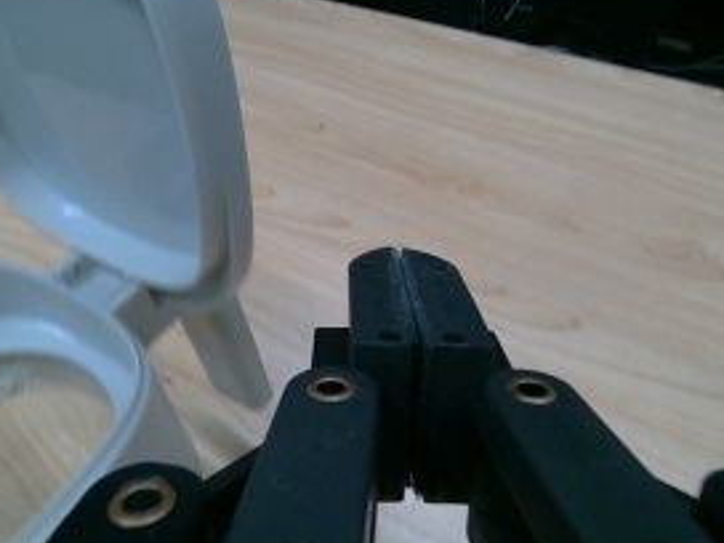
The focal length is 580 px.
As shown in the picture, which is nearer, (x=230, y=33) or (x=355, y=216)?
(x=355, y=216)

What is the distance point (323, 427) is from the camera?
0.065 meters

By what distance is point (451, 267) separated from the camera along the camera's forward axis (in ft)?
0.345

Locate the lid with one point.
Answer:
(86,121)

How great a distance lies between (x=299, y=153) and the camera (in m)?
0.348

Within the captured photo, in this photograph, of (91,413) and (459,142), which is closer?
(91,413)

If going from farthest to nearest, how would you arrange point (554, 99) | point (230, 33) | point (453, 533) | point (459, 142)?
point (230, 33) > point (554, 99) > point (459, 142) > point (453, 533)

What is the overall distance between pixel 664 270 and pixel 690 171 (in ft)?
0.286

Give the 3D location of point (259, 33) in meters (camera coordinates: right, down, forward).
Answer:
(-0.084, -0.195, 0.473)

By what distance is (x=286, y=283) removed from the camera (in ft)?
0.884

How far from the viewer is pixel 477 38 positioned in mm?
454

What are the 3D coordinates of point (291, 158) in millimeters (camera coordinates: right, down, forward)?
(-42, -67, 343)

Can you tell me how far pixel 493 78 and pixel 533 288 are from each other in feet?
0.667

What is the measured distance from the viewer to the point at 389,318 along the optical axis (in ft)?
0.285

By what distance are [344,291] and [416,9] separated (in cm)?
145.2

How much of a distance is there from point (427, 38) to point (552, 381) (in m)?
0.429

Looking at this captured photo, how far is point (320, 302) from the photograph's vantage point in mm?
261

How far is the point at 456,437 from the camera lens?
8.0 cm
